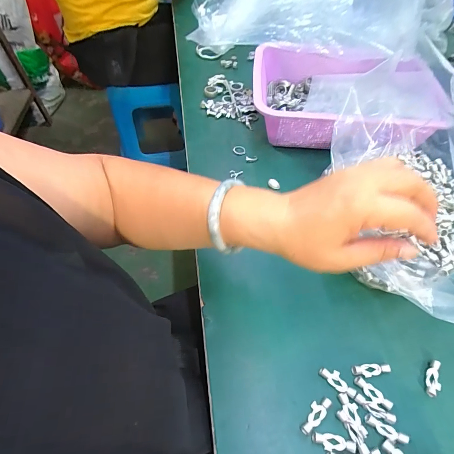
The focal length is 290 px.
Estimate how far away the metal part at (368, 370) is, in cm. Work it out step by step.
Endpoints: (351, 371), (390, 370)
Physical size ≈ 4.0 cm
Size in the image = √((390 − 351)² + (371 − 370)²) = 39 px
Depth = focal length × physical size / size in the image = 290 × 4.0 / 39 = 29.7 cm
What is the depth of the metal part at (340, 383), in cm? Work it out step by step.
Endpoints: (322, 368), (353, 398)
Physical size ≈ 4.3 cm
Size in the image = √((353 − 322)² + (398 − 368)²) = 43 px
Depth = focal length × physical size / size in the image = 290 × 4.3 / 43 = 29.0 cm
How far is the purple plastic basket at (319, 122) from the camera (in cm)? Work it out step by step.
Endpoints: (253, 62), (382, 62)
Physical size ≈ 22.2 cm
Size in the image = 382 − 253 = 129 px
Depth = focal length × physical size / size in the image = 290 × 22.2 / 129 = 49.9 cm
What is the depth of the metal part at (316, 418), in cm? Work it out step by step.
Endpoints: (325, 397), (308, 435)
Physical size ≈ 3.9 cm
Size in the image = √((325 − 308)² + (435 − 397)²) = 42 px
Depth = focal length × physical size / size in the image = 290 × 3.9 / 42 = 26.9 cm
